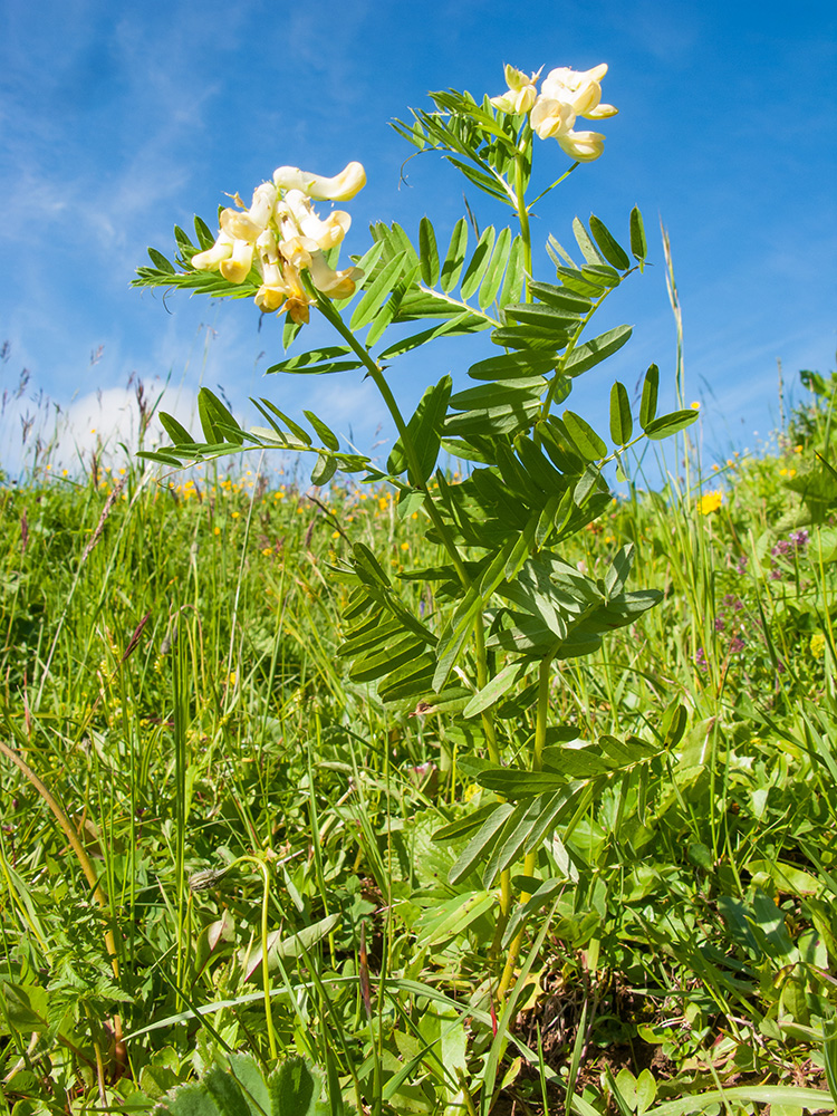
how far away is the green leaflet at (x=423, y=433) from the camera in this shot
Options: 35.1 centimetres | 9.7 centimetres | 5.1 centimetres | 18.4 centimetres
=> 35.1 centimetres
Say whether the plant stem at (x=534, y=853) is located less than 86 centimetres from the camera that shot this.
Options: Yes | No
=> Yes
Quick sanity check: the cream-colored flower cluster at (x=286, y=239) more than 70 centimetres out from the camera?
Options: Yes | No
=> No
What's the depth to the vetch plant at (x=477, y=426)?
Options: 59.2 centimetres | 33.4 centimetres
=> 33.4 centimetres
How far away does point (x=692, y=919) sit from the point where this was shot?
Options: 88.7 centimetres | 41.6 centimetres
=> 41.6 centimetres
